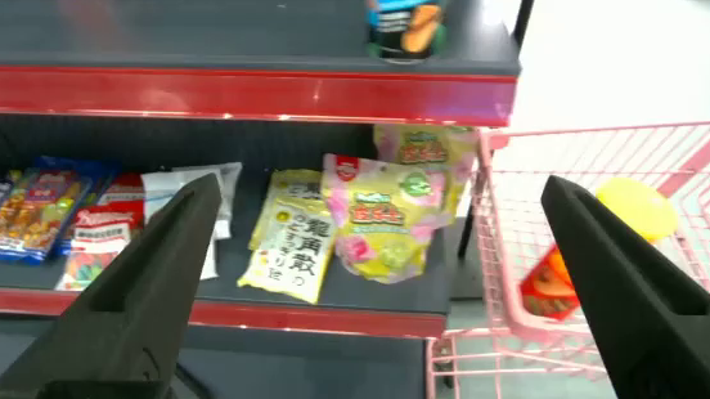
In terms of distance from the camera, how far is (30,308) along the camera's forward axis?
2.217 feet

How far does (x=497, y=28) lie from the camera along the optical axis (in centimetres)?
37.7

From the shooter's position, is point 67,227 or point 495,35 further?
point 67,227

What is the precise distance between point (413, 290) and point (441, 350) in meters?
0.462

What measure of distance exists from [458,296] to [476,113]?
3.153 feet

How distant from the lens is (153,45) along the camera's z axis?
375mm

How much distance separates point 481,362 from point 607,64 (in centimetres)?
180.8

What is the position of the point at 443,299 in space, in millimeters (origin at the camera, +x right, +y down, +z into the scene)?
(135, 155, 654)

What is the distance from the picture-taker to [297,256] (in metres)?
0.683

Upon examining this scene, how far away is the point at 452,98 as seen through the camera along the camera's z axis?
0.342 metres

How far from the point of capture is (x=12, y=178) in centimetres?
81.3

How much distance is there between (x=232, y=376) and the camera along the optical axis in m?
0.962

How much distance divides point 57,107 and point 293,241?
39.8 cm

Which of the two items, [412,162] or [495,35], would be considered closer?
[495,35]

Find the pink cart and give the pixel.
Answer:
[606,139]

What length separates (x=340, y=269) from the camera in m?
0.691

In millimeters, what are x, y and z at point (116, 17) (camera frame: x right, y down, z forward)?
(-243, -185, 424)

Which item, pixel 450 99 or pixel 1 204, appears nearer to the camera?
pixel 450 99
